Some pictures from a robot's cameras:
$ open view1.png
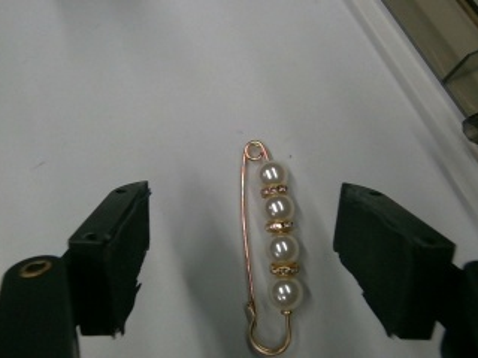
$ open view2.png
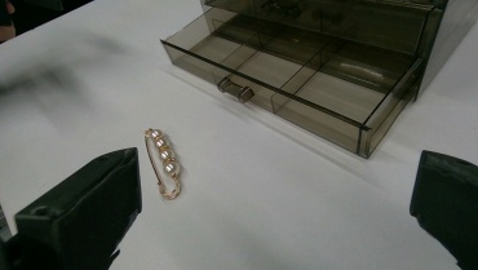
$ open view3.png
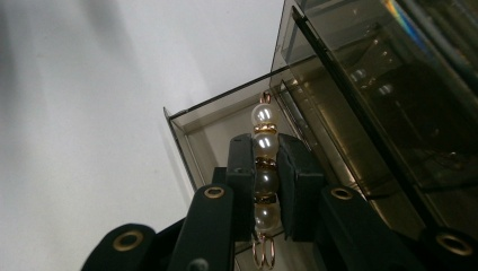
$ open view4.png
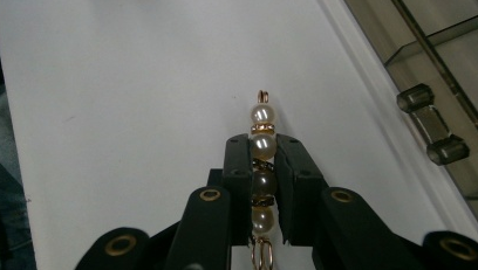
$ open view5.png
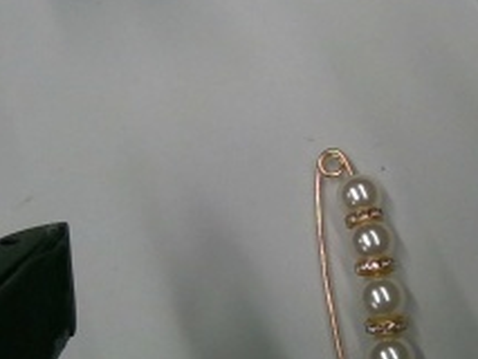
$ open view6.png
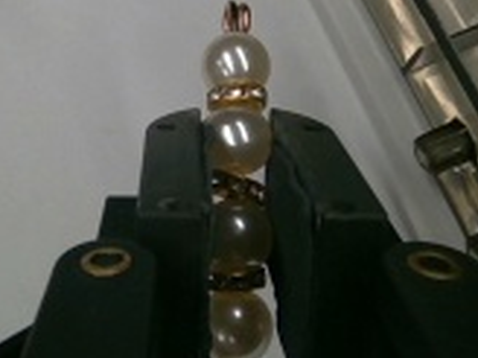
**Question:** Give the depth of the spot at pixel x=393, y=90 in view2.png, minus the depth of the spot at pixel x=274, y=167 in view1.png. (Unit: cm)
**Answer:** 5.4 centimeters

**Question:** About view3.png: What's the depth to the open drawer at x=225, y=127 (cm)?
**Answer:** 15.2 centimeters

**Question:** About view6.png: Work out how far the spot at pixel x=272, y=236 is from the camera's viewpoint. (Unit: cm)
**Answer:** 8.6 centimeters

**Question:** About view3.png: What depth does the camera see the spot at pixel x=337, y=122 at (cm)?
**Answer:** 10.1 centimeters

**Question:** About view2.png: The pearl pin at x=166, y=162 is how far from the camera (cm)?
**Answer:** 20.8 centimeters

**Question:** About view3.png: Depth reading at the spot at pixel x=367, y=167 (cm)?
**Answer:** 9.3 centimeters

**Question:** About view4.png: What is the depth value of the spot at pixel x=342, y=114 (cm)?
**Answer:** 12.8 centimeters

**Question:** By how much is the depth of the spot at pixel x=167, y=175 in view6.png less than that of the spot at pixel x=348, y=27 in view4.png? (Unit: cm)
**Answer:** 6.2 centimeters

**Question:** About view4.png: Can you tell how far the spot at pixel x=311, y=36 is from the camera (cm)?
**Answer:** 14.0 centimeters

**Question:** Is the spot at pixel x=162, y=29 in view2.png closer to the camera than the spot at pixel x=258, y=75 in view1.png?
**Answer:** no

